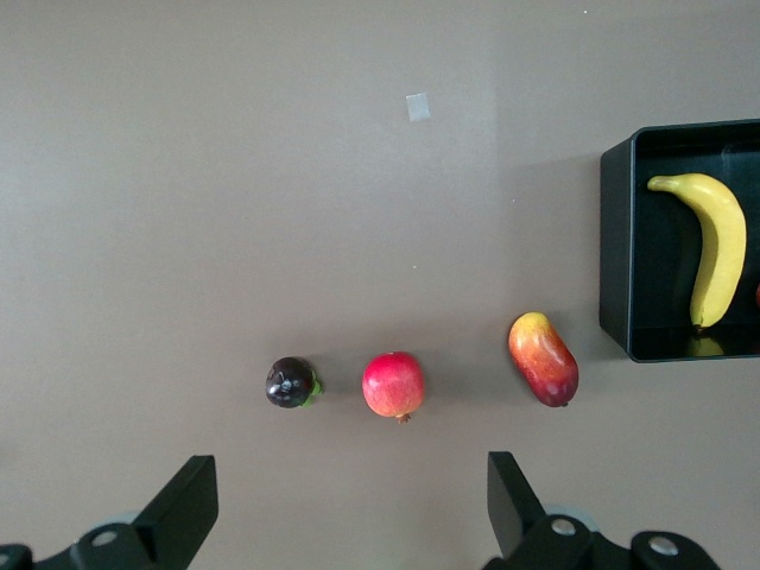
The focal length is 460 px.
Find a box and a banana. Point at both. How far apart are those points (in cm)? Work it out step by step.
Box: pixel (615, 238), depth: about 51.1 cm
Banana: pixel (714, 242), depth: about 53.1 cm
Difference in the image plane: about 12.6 cm
Depth difference = 53.1 - 51.1 = 2.0 cm
Straight-line distance = sqrt(difference in the image plane^2 + depth difference^2) = sqrt(12.6^2 + 2.0^2) = 12.8 cm
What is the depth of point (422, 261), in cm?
57.7
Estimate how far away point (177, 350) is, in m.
0.61
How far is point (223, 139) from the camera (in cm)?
56.5
